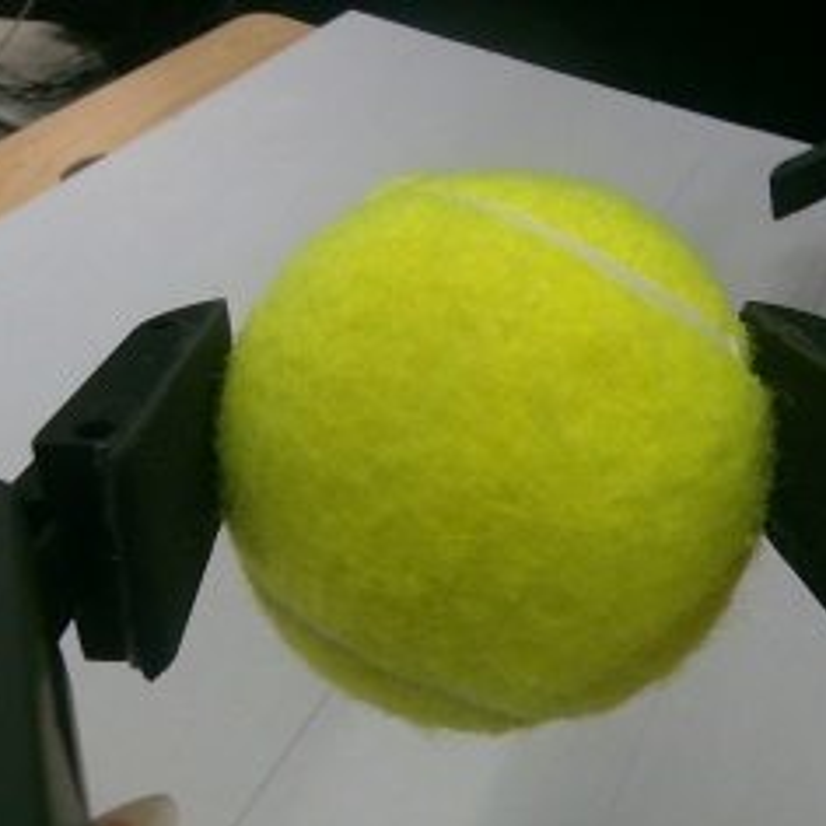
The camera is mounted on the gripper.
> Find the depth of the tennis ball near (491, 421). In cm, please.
6.3 centimetres.
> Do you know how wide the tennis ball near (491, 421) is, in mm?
56 millimetres.
